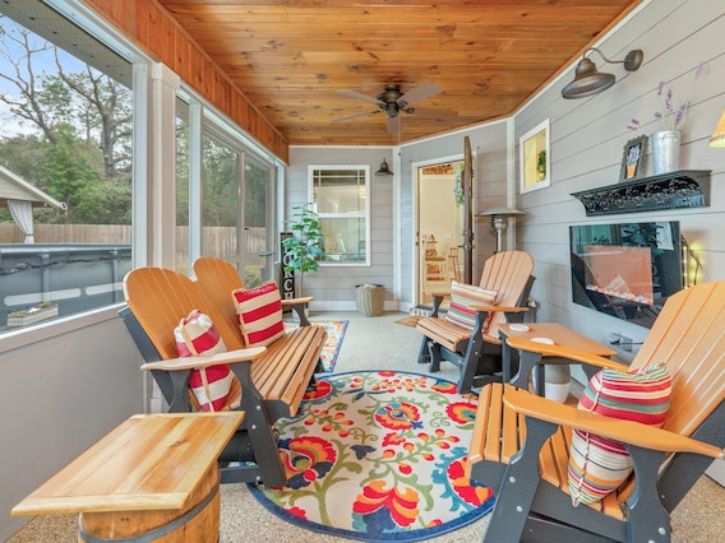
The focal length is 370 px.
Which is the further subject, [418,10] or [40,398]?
[418,10]

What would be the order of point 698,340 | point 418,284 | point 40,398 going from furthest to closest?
point 418,284 → point 40,398 → point 698,340

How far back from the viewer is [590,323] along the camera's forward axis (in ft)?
9.23

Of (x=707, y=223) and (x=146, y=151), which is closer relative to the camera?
(x=707, y=223)

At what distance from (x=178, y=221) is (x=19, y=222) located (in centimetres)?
122

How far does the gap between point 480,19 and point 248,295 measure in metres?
2.57

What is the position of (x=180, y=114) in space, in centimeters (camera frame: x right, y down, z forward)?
(-146, -128, 303)

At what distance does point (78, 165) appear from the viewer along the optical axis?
2021mm

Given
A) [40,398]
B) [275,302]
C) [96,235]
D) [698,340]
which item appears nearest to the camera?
[698,340]

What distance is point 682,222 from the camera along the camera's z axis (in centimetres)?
194

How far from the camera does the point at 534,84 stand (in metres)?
3.65

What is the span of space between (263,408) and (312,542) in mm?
556

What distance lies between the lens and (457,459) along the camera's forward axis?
194 centimetres

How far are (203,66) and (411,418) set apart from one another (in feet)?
10.7

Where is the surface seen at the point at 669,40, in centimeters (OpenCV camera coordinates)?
(179, -135, 203)

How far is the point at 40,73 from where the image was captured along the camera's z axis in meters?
1.80

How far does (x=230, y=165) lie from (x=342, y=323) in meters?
2.49

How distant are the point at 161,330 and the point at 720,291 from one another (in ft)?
7.51

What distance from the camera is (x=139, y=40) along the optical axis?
228 centimetres

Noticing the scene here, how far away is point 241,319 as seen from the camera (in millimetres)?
2452

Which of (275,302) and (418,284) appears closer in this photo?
(275,302)

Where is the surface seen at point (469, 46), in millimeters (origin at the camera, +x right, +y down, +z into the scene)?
(885, -1858, 2968)

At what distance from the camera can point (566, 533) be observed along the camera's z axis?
45.2 inches
